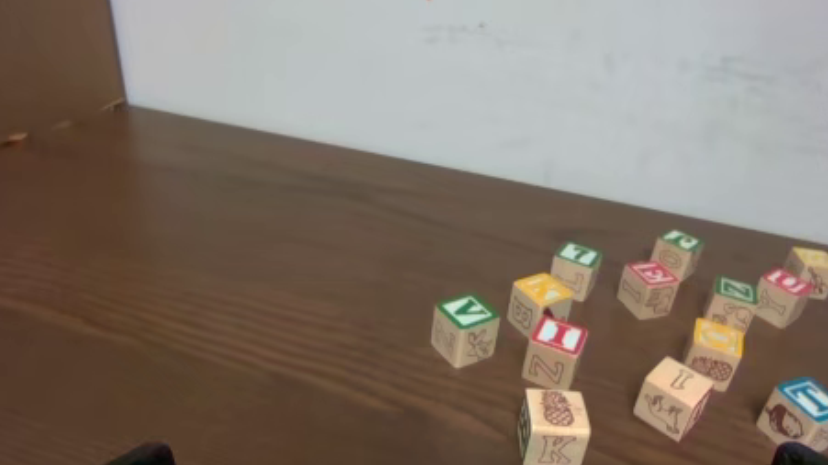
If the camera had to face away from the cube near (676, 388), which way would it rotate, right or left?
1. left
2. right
1.

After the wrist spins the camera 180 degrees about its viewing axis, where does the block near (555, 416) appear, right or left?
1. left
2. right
1.

